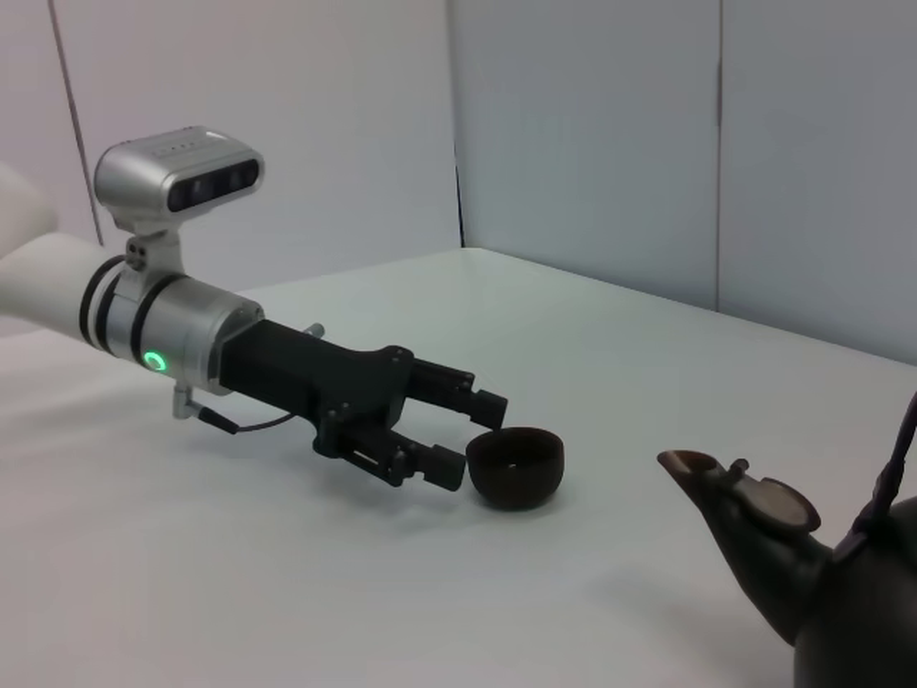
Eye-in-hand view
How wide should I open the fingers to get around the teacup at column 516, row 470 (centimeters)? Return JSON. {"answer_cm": 4.9}
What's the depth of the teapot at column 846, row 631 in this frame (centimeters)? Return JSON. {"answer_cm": 22.1}
